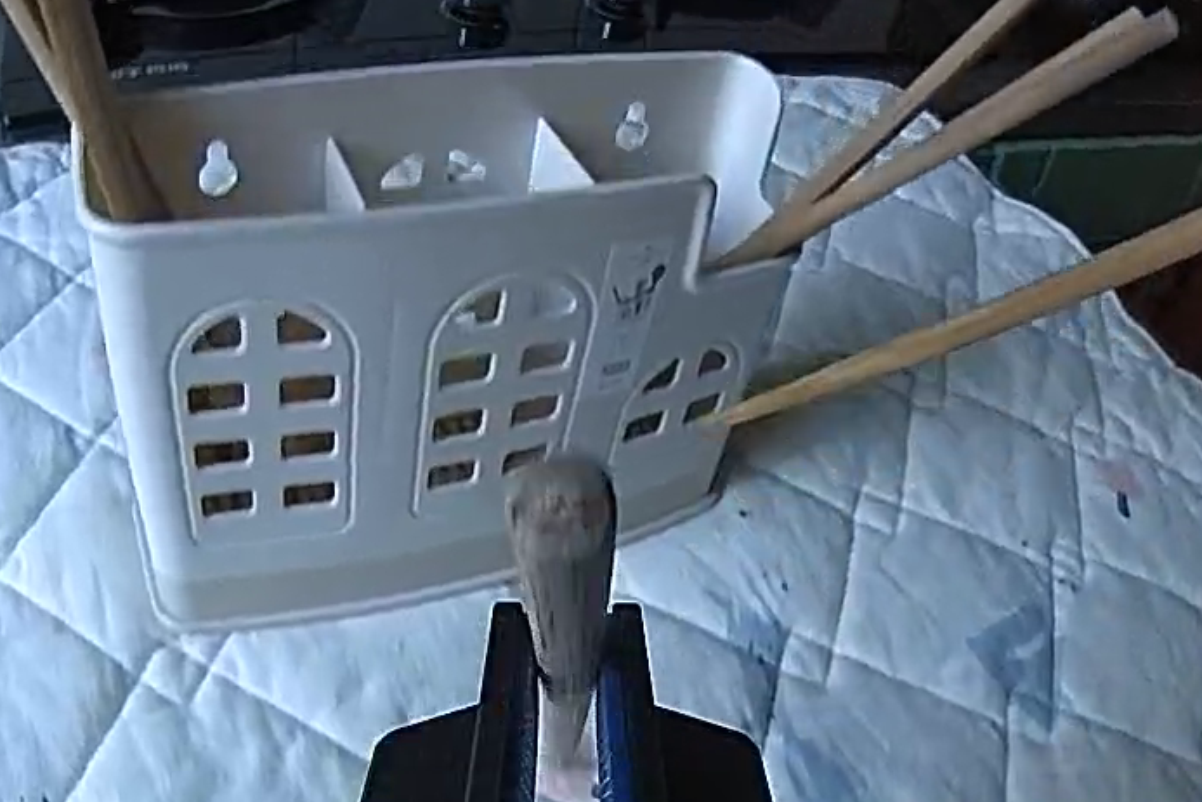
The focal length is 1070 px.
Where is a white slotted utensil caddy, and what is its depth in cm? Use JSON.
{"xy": [410, 282], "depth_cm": 23.8}
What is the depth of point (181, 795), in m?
0.255
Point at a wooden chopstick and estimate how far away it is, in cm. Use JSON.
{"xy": [1124, 39], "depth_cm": 22.6}
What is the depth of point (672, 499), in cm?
35.4
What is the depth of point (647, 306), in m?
0.279
